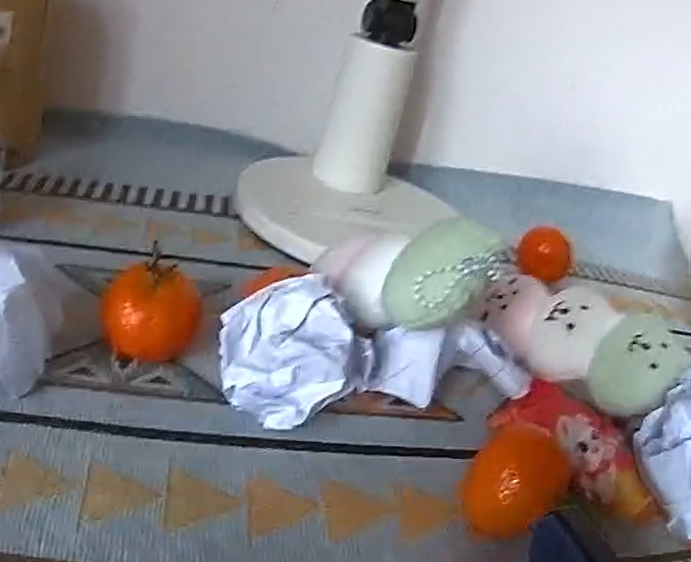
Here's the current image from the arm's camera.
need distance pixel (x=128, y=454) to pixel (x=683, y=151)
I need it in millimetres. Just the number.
564
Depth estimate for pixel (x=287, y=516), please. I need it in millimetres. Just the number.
199
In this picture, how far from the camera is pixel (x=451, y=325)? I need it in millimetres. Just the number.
254
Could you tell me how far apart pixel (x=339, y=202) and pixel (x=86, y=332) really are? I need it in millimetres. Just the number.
198
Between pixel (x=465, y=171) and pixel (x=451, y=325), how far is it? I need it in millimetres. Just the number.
298
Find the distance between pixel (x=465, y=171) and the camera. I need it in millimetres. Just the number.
525
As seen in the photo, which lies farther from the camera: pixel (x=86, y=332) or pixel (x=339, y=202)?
pixel (x=339, y=202)
